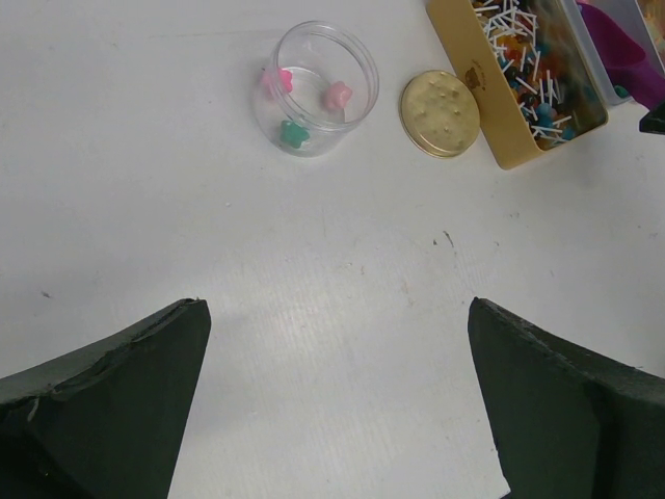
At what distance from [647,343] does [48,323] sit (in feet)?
1.878

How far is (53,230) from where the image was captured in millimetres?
302

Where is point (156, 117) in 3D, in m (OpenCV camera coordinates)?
(-0.131, -0.098, 0.337)

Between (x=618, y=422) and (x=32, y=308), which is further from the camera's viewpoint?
(x=32, y=308)

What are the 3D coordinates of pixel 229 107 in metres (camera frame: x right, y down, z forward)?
(-0.082, -0.112, 0.359)

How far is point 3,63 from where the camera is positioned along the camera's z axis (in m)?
0.307

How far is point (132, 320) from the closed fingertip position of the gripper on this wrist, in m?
0.214

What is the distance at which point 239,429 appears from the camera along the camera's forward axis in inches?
12.72

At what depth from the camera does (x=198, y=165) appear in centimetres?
34.3

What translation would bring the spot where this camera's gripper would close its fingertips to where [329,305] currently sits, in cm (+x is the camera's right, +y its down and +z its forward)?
(-0.3, 2.4, 21.4)

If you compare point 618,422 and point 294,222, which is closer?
point 618,422

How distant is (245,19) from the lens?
375 millimetres

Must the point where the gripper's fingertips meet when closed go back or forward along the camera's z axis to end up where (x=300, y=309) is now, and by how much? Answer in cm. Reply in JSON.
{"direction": "forward", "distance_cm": 20.4}

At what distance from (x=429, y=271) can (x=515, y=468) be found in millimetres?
299

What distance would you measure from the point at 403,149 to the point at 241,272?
18.6cm

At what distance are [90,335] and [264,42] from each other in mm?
264

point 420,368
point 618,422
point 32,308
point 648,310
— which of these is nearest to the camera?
point 618,422

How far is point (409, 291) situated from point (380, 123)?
0.153 metres

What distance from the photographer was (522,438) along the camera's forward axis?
4.04 inches

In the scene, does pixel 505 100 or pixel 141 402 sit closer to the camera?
pixel 141 402

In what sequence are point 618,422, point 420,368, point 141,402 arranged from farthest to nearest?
point 420,368, point 141,402, point 618,422

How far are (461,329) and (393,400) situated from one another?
0.301ft

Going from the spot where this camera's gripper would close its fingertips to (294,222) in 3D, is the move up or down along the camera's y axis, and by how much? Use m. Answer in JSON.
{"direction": "up", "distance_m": 0.041}

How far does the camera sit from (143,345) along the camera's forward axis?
0.338 feet

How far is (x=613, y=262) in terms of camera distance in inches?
19.24

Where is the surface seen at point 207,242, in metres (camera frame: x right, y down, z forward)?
(-0.093, -0.005, 0.336)

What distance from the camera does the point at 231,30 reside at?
0.369 metres
